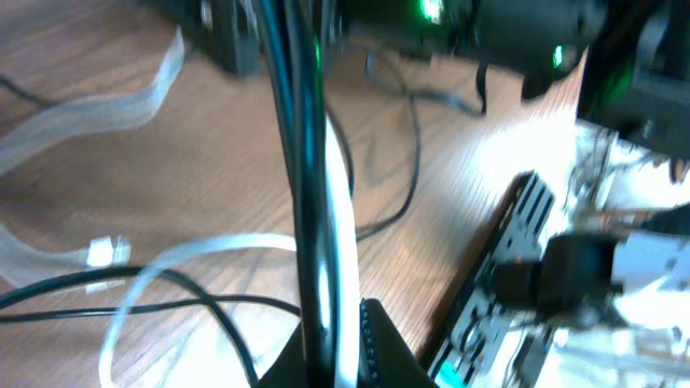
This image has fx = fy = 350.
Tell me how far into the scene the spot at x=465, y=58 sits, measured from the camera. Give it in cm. 14.8
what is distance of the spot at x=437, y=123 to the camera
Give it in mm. 479
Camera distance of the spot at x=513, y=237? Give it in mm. 460
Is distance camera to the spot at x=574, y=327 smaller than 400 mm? yes
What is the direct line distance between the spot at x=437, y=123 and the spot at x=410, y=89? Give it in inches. 2.3
